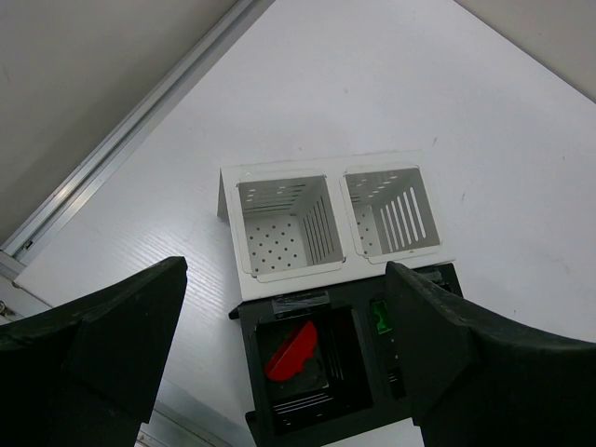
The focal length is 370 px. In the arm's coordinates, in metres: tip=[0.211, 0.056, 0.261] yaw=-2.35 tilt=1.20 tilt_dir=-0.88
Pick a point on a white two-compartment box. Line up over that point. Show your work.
White two-compartment box: pixel (326, 221)
Where the gripper would land: (247, 299)
Gap right in the image ≈ 0.065 m
Gap up in the image ≈ 0.072 m
Image right, in the arm's axes = (cos(yaw), sin(yaw)) = (cos(-2.35), sin(-2.35)) = (-0.703, -0.711)
Image up, in the arm's axes = (-sin(yaw), cos(yaw)) = (0.711, -0.703)
Move = gap right × image right + gap up × image up = 0.065 × (-0.703, -0.711) + 0.072 × (0.711, -0.703) = (0.005, -0.097) m
Goal = tip + move = (0.211, 0.056) + (0.005, -0.097) = (0.216, -0.041) m
Length of the move = √(0.005² + (-0.097)²) = 0.097 m
Lined up before the move (within 0.02 m)? 0.097 ≥ 0.02, so no
